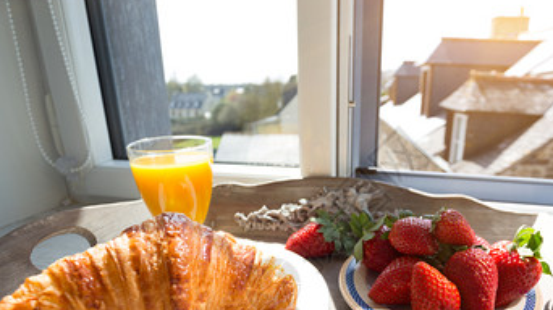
Pick the farther one: the glass of orange juice or the large croissant near 138,297. Answer in a sentence. -> It's the glass of orange juice.
what is distance between the large croissant near 138,297 and the plate of strawberries near 435,276
Tell me briefly. -> Straight line: 17.2 cm.
distance from camera to the red strawberry near 518,265? Tell me briefly. -> 30.4 cm or so.
How much distance separates the camera from the plate of strawberries? Answer in a sentence. -> The plate of strawberries sits about 29.0 cm away.
distance camera the spot at 7,163
Tell me briefly. -> 54.4 cm, roughly.
What's the range from the camera to the spot at 4,13? Answer in a sentence. -> It's roughly 51.9 cm from the lens.
Tell me if the spot at 10,41 is nearer to the camera than 80 cm. (yes/no) -> Yes.
Range to the spot at 472,259? Answer in a sentence. -> Its depth is about 29.8 cm.
